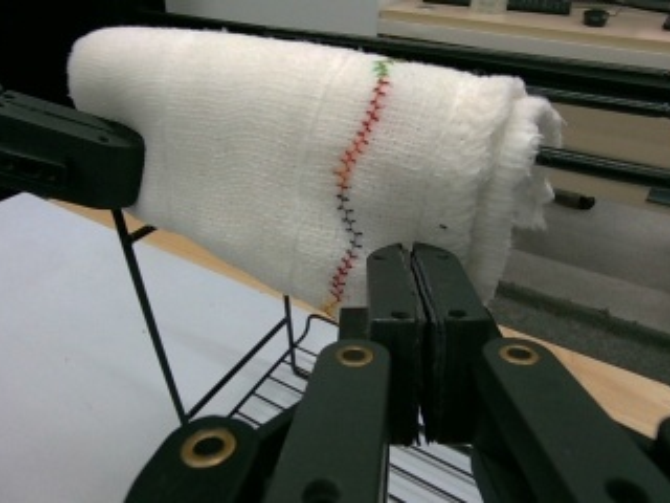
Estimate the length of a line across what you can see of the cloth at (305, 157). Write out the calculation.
Physical size ≈ 7.7 cm
Edge pixels: (285, 294), (322, 47)
Size in the image = sqrt((322 - 285)^2 + (294 - 47)^2) = 250 px
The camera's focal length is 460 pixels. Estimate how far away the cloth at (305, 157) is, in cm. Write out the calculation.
Distance from the camera = focal length * physical size / size in the image = 460 * 7.7 / 250 = 14.2 cm
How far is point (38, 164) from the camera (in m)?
0.132
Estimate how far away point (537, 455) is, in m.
0.052
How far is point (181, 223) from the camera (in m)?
0.156
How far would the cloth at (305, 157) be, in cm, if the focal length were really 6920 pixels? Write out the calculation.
Distance from the camera = focal length * physical size / size in the image = 6920 * 7.7 / 250 = 213.1 cm
